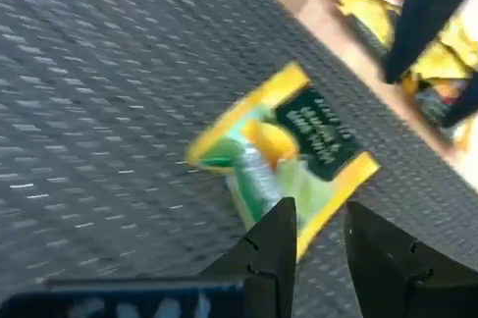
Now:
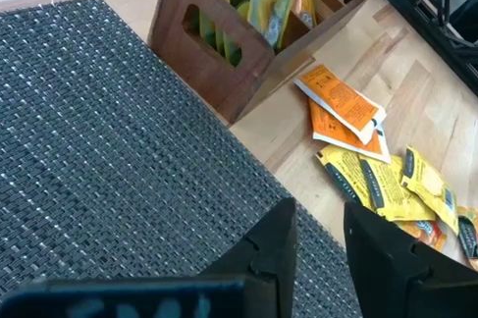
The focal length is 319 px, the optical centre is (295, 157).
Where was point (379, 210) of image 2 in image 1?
[413, 67]
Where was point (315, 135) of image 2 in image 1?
out of view
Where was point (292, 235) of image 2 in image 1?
on the gripper
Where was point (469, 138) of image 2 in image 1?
out of view
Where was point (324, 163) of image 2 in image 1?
[346, 14]
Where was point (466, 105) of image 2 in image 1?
out of view
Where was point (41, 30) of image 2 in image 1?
out of view
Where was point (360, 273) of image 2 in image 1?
on the gripper
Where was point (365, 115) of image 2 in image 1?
out of view
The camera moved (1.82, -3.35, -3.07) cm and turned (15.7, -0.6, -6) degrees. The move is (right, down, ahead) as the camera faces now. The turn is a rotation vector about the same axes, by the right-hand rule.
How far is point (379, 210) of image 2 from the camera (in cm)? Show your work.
In image 1: (413, 67)
Lens distortion: small
Corrected for the turn = (413, 67) rotated by (-15.7, 0.6, 6) degrees = (417, 169)
Parallax in y = 169 - 210 = -41 px
Pixels from centre = 169 - 157 = 12 px
Depth = (focal length * move down - pixels from centre * move ahead) / parallax = (319 * (-3.35) - 12 * (-3.07)) / (-41) = (-1068.65 - (-36.84)) / (-41) = -1031.81 / (-41) = 25.2 cm
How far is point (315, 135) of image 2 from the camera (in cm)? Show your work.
In image 1: out of view, so can't triangulate
Depth ~ 25.0 cm
